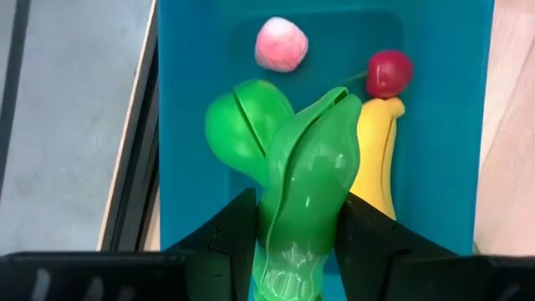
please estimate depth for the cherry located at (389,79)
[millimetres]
141 mm

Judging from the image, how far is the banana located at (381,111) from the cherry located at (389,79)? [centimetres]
1.8 cm

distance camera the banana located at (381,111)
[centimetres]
14.0 cm

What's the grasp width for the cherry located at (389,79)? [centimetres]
2.3 cm

